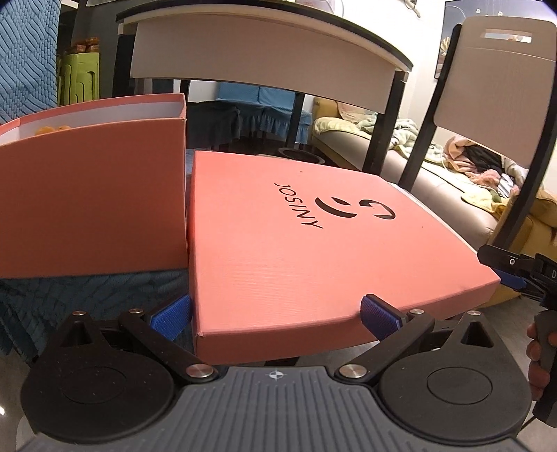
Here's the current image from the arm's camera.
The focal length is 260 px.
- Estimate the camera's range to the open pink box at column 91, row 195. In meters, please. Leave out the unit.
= 0.135
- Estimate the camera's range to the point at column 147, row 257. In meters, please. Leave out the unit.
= 0.177
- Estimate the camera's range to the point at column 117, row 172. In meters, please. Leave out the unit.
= 0.135
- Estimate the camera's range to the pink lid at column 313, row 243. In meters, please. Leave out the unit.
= 0.199
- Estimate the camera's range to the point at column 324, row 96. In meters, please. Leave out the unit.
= 0.573
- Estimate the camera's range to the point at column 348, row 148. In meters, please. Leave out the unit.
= 1.561
